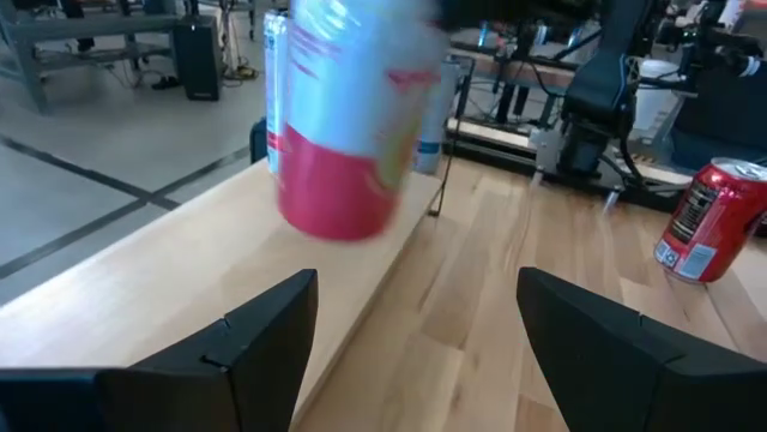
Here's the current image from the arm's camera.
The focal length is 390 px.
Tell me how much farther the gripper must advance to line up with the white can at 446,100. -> 44.2 cm
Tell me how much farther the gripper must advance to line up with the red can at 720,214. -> 25.4 cm
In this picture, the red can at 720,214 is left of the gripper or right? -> Right
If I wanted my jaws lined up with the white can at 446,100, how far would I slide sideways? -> Right by 6.8 cm
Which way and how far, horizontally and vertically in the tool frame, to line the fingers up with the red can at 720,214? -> Right by 31.1 cm, down by 6.5 cm
